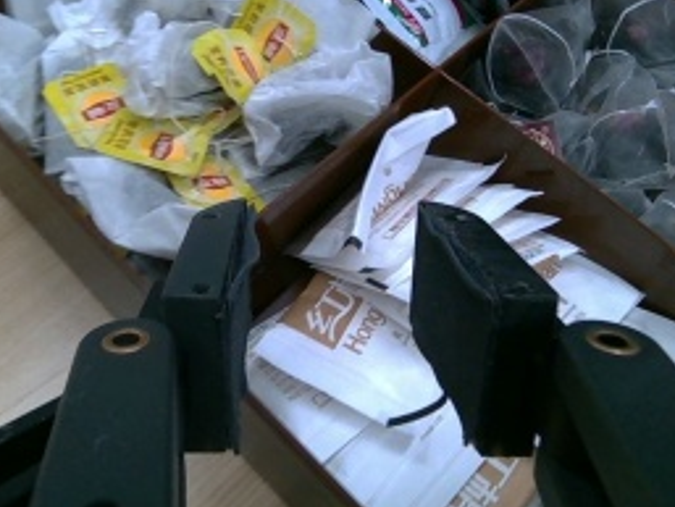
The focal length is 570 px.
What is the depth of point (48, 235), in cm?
18.9
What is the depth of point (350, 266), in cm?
17.5
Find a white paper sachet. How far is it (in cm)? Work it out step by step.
Location: (334, 345)
Endpoints: (289, 310), (422, 408)
Size in pixels = sqrt((422 - 289)^2 + (408 - 310)^2) = 165 px
Real size ≈ 4.7 cm
Depth = focal length * real size / size in pixels = 570 * 4.7 / 165 = 16.2 cm
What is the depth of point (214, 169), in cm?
19.0
